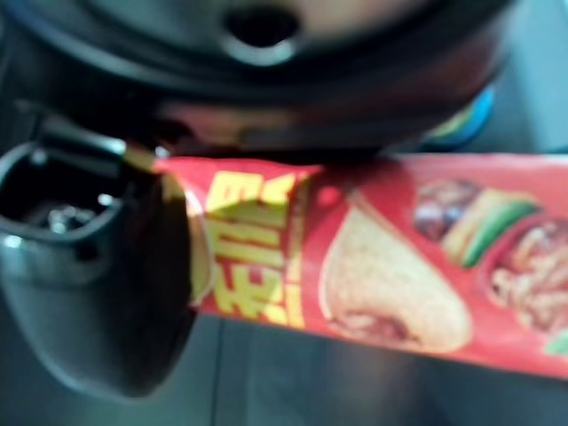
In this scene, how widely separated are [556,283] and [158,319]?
109 mm

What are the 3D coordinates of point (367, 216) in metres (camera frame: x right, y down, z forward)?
(0.024, -0.001, 0.075)

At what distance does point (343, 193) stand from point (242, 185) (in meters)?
0.029

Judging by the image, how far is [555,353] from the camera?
7.1 centimetres

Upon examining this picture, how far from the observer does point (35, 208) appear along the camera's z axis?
6.2 centimetres

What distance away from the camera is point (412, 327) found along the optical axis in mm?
83

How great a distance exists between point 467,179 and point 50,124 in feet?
0.320

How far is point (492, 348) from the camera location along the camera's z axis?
77 millimetres

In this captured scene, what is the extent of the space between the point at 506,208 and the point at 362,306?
46mm

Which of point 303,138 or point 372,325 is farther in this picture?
point 372,325

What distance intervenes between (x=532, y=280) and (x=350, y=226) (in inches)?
1.98

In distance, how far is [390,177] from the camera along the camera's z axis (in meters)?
0.075

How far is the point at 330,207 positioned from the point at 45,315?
8.0cm

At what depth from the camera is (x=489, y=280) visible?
0.244ft

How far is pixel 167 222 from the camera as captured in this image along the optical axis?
71 millimetres

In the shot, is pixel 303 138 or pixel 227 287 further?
pixel 227 287

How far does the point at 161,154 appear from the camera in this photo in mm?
75

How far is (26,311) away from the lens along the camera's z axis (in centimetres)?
6.9

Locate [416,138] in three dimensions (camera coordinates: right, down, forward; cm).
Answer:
(3.1, -1.9, 6.2)

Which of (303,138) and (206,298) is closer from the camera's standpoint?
(303,138)

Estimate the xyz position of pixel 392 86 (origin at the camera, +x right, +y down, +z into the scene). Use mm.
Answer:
(21, -26, 51)
